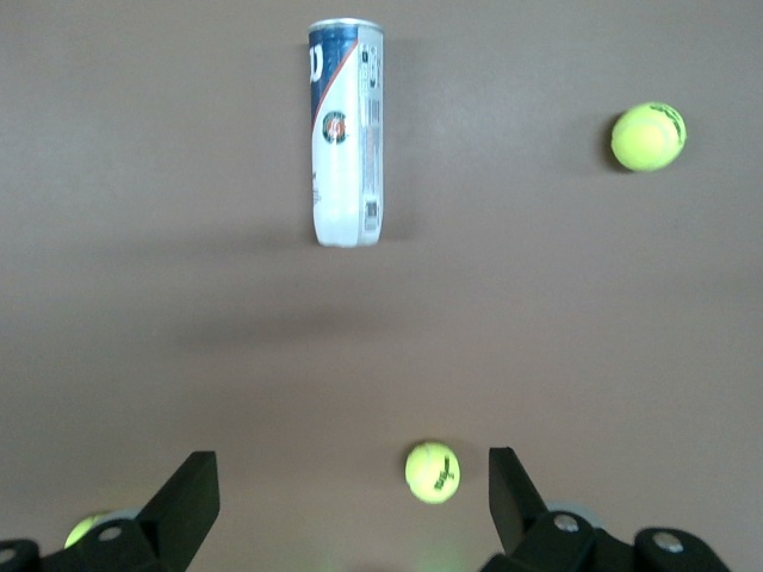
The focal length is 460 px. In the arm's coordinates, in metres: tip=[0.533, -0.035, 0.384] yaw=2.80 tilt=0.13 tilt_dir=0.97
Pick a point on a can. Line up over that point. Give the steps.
Can: pixel (346, 44)
Going straight down, the gripper lands at: (382, 259)
Gap right in the picture ≈ -0.030 m
Gap up in the picture ≈ 0.215 m
Picture right, in the arm's axes = (cos(yaw), sin(yaw)) = (cos(2.80), sin(2.80)) = (-0.942, 0.335)
Picture up, in the arm's axes = (-sin(yaw), cos(yaw)) = (-0.335, -0.942)
Move = gap right × picture right + gap up × picture up = -0.030 × (-0.942, 0.335) + 0.215 × (-0.335, -0.942) = (-0.044, -0.213) m
Goal = tip + move = (0.533, -0.035) + (-0.044, -0.213) = (0.489, -0.248) m
Distance to move = √((-0.044)² + (-0.213)²) = 0.217 m
Lined up to begin with (within 0.02 m)? 0.217 ≥ 0.02, so no
